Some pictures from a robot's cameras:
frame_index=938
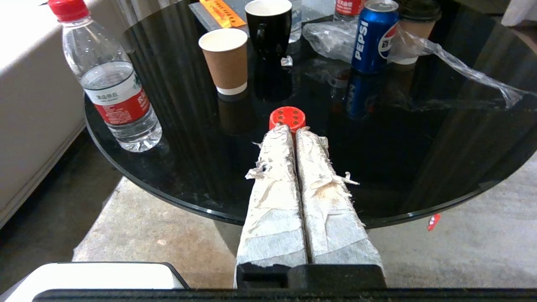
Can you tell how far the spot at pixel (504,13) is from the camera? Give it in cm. 144.5 cm
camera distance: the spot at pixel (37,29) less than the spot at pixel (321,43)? no
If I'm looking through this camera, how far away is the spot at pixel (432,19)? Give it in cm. 46.5 cm
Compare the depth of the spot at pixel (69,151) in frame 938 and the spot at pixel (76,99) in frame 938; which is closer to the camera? the spot at pixel (76,99) in frame 938
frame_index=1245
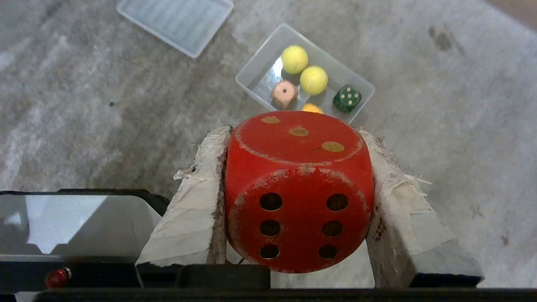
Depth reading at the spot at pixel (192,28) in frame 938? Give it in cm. 70.8 cm
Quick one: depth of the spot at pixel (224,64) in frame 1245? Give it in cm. 69.1 cm
